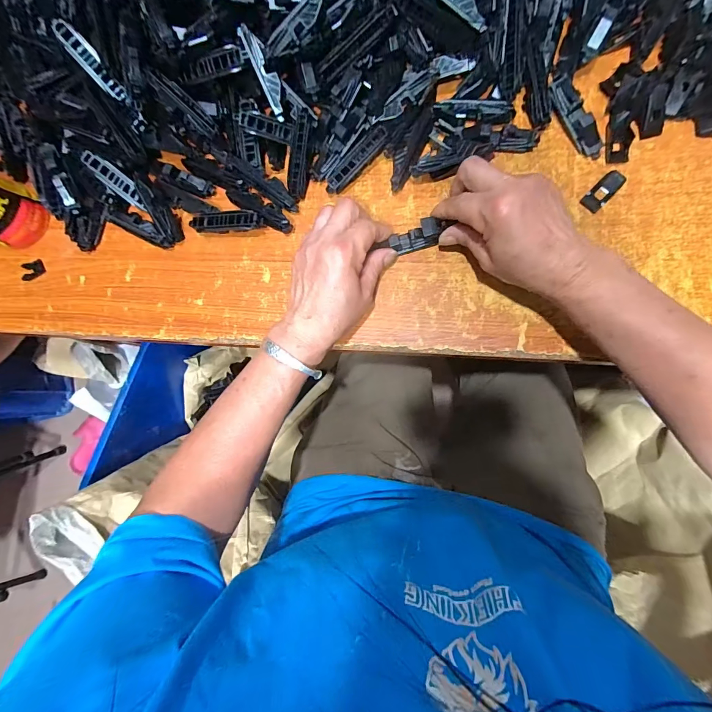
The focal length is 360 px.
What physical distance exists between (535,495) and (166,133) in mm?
579

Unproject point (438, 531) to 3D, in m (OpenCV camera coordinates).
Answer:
(0.075, 0.160, 0.327)

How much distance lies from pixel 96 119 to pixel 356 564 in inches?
19.65

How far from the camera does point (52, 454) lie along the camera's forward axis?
3.368 feet

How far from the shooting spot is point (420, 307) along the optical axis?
35.3cm

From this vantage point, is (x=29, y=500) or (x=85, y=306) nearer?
(x=85, y=306)

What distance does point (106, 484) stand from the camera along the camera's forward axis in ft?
2.191

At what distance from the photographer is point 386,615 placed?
23.1 cm

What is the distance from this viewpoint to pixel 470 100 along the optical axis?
0.350m

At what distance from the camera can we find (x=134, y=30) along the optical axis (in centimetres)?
34.9

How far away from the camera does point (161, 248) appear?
0.396 meters

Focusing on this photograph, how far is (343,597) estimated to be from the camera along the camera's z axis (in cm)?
24.6

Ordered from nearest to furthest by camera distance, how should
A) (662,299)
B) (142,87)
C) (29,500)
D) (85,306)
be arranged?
(662,299) → (142,87) → (85,306) → (29,500)

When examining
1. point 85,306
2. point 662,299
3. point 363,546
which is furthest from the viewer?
point 85,306

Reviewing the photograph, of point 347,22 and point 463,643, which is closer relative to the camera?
point 463,643

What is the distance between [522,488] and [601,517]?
9.5cm

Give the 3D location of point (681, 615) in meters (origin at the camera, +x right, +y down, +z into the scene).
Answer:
(0.433, 0.346, 0.480)

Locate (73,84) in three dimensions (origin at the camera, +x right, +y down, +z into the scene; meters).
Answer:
(-0.293, -0.281, 0.373)

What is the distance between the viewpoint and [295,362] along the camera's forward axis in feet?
1.021

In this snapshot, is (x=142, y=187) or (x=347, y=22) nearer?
(x=347, y=22)

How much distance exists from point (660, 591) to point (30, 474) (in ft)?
4.969

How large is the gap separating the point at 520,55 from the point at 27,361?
1.198m

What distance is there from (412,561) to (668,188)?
15.73 inches
